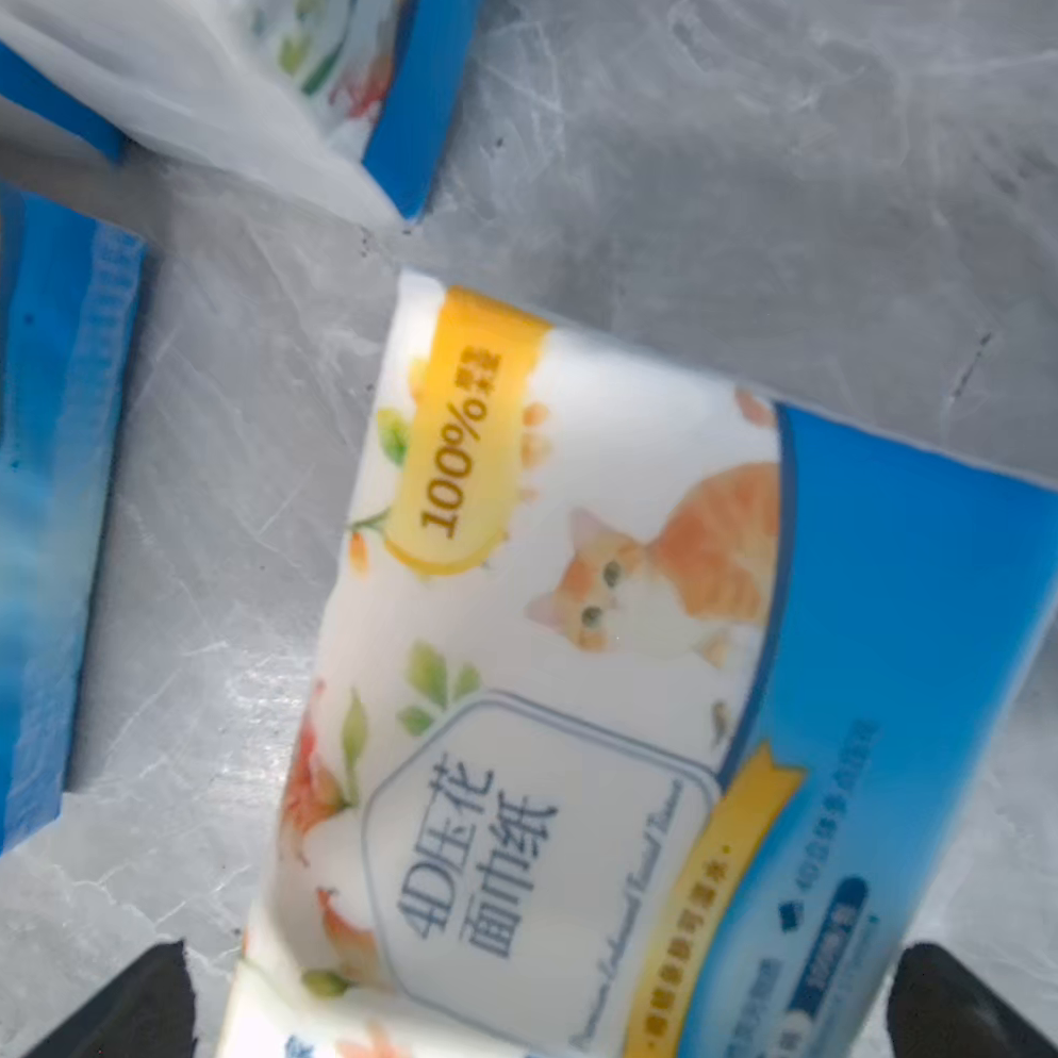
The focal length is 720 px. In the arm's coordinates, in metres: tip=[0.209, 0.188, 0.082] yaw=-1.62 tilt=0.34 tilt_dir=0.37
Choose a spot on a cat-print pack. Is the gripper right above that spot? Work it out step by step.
Cat-print pack: at (650, 672)
Where the gripper would land: (550, 988)
Error right in the picture ≈ 0.012 m
Error up in the picture ≈ 0.043 m
Picture right, in the arm's axes = (cos(yaw), sin(yaw)) = (cos(-1.62), sin(-1.62)) = (-0.049, -0.999)
Picture up, in the arm's axes = (-sin(yaw), cos(yaw)) = (0.999, -0.049)
Move = error right × picture right + error up × picture up = 0.012 × (-0.049, -0.999) + 0.043 × (0.999, -0.049) = (0.042, -0.014) m
New position = tip + move = (0.209, 0.188) + (0.042, -0.014) = (0.251, 0.174) m
Length of the move = √(0.042² + (-0.014)²) = 0.044 m
Lined up (within 0.02 m)? 0.044 ≥ 0.02, so no
